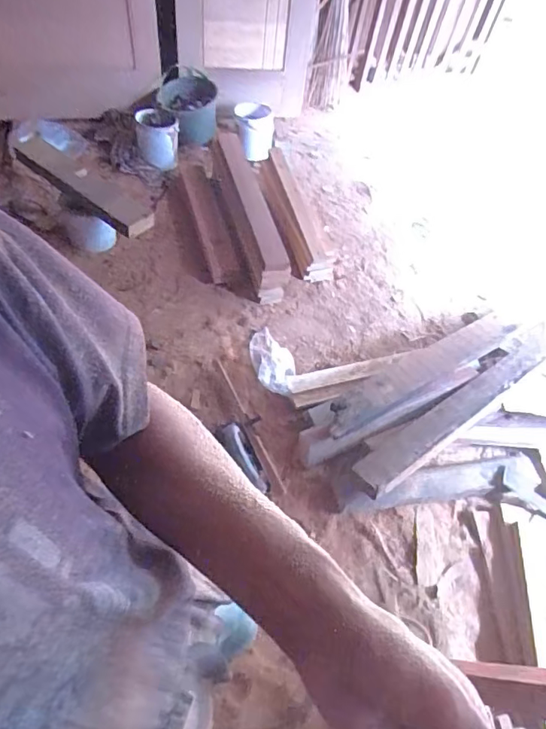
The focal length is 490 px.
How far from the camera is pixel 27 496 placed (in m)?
0.213

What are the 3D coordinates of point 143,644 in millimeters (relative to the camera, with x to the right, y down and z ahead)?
(-86, 186, 328)

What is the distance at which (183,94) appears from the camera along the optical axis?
1997mm

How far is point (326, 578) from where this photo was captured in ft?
1.032

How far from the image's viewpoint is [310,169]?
7.582ft

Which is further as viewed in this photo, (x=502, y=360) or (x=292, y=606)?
(x=502, y=360)

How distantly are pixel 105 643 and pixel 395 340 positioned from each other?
5.327 ft

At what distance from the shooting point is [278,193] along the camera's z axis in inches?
73.22

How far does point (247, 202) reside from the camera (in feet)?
6.190

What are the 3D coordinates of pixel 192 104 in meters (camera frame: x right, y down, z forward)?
(-0.322, -1.045, 1.981)

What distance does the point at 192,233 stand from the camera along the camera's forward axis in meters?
1.853

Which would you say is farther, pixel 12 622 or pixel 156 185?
pixel 156 185

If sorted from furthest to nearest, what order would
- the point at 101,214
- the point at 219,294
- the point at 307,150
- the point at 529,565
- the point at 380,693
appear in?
the point at 307,150
the point at 219,294
the point at 101,214
the point at 529,565
the point at 380,693

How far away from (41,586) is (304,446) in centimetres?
121.7

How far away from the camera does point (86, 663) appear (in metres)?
0.258

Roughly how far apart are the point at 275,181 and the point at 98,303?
172.9 cm

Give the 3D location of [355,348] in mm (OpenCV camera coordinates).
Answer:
(295, -58, 1762)

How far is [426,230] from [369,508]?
3.947 feet

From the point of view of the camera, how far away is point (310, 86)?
254.8 centimetres

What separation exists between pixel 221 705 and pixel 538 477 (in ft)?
3.625

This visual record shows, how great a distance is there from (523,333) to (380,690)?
160.7cm

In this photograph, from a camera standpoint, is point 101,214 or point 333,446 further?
point 101,214

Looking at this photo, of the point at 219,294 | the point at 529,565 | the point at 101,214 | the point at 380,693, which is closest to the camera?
the point at 380,693
